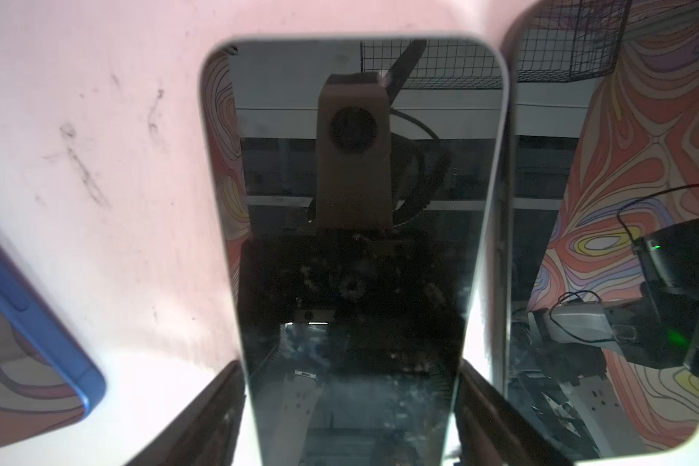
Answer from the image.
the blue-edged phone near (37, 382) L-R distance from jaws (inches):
left by 4.2
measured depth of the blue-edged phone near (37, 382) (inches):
3.5
